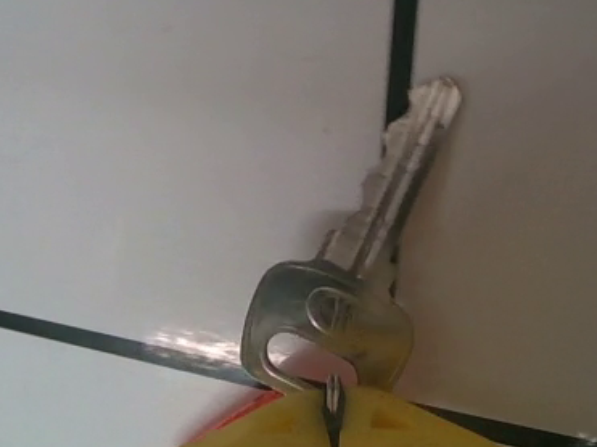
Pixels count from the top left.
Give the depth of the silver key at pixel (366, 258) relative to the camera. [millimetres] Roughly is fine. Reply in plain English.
Relative to the camera, the silver key at pixel (366, 258) sits at a depth of 101 millimetres.
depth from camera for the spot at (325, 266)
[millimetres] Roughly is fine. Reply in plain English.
The spot at (325, 266) lies at roughly 102 millimetres from the camera.
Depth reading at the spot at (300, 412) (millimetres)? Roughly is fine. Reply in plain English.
From the viewpoint of this photo, the spot at (300, 412) is 83 millimetres away.
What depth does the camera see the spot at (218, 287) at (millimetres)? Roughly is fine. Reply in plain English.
The distance between the lens and the spot at (218, 287) is 115 millimetres.
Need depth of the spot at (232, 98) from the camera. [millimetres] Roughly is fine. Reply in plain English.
The photo places the spot at (232, 98) at a depth of 105 millimetres.
